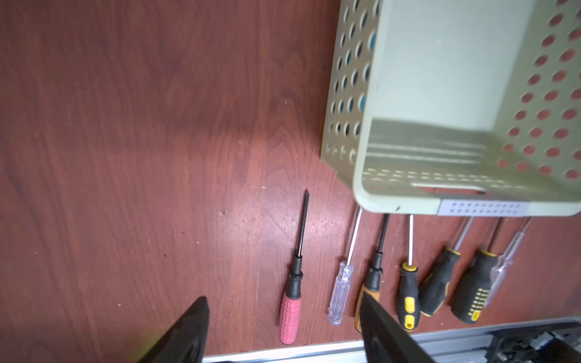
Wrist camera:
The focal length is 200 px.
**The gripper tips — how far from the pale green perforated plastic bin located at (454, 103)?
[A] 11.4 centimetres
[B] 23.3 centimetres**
B

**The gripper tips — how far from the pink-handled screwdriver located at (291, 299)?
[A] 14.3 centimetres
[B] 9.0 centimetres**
A

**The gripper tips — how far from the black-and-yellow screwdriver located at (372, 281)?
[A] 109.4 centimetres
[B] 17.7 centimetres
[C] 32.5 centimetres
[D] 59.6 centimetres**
B

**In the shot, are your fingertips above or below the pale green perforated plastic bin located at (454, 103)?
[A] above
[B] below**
B

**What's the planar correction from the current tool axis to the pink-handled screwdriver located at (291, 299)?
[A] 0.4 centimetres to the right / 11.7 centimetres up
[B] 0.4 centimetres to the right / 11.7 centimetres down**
B

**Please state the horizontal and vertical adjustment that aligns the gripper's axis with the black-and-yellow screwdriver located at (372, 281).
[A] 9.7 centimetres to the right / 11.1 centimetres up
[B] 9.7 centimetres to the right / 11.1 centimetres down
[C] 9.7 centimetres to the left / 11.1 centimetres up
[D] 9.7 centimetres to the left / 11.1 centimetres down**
B

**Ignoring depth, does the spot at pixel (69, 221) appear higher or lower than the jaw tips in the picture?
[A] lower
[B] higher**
B

